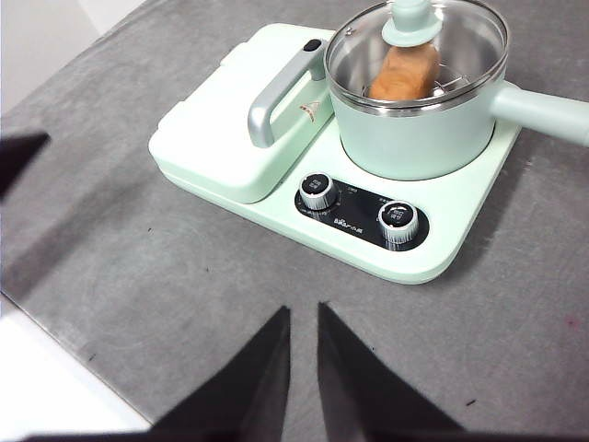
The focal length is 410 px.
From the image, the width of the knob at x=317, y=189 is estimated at 3.3 cm.
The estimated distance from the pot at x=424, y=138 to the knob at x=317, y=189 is 10.4 cm.
